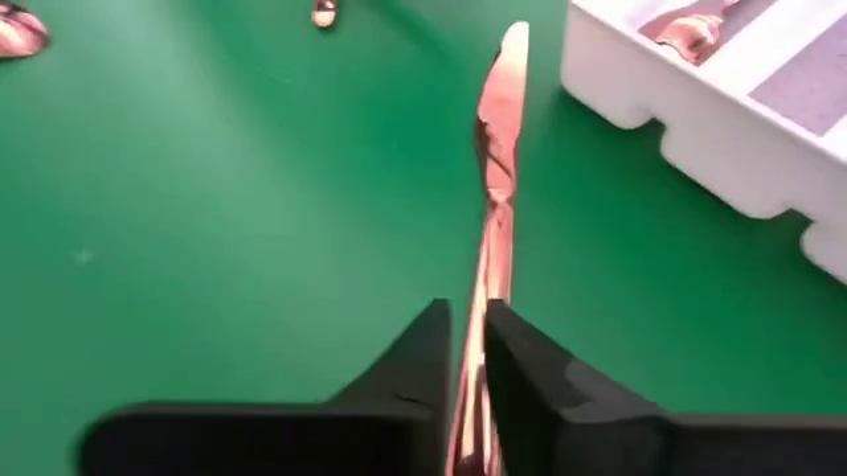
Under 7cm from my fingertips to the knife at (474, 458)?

yes

